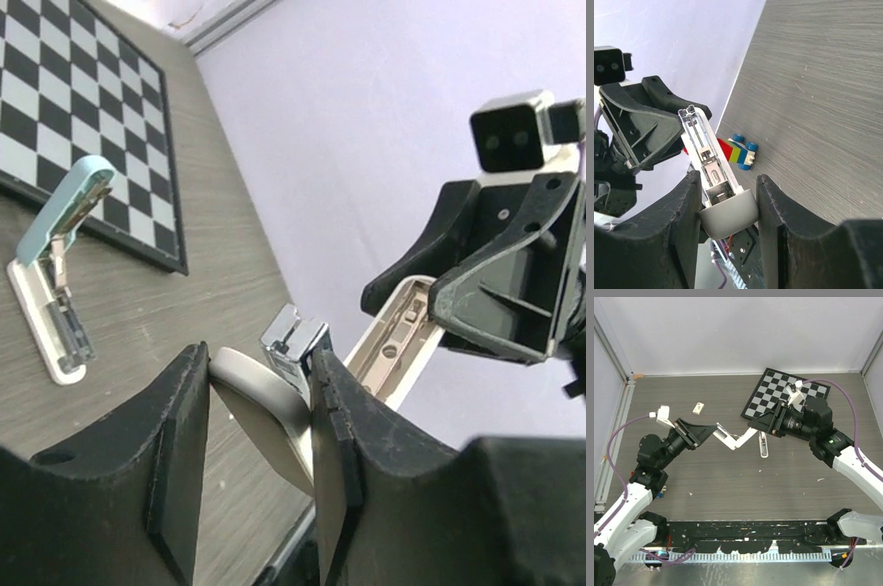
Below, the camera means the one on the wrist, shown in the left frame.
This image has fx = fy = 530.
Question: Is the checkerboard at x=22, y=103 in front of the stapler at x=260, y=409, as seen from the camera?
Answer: No

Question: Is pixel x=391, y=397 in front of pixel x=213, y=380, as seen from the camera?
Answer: No

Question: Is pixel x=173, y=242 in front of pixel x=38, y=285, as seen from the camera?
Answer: No

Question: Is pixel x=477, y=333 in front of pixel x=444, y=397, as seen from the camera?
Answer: Yes

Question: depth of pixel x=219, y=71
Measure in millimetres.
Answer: Roughly 887 mm

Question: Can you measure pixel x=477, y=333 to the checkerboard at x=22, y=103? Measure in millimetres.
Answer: Roughly 416 mm

